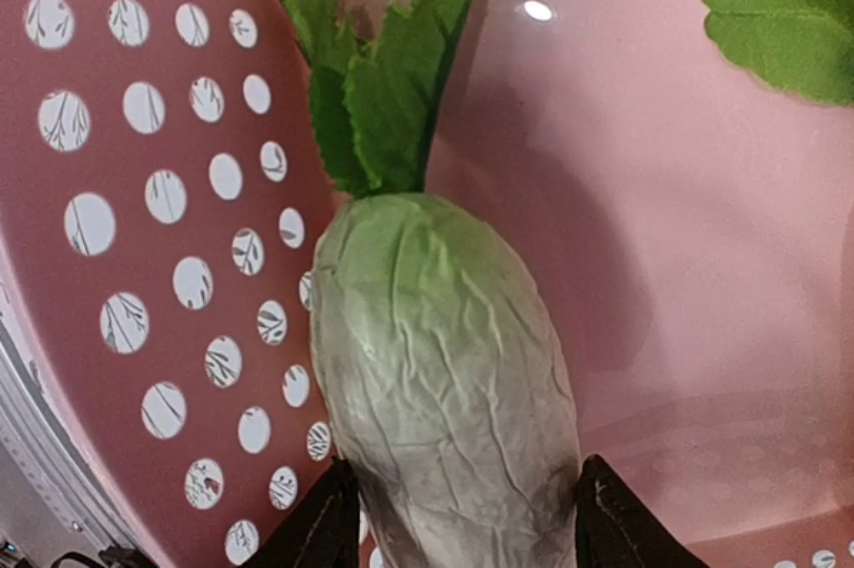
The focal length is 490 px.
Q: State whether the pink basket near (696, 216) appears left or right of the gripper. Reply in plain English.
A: Right for the pink basket.
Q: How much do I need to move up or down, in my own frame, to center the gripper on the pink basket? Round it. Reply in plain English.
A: 0.05 meters up in the tool frame.
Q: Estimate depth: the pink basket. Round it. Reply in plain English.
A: Somewhere near 0.10 meters.
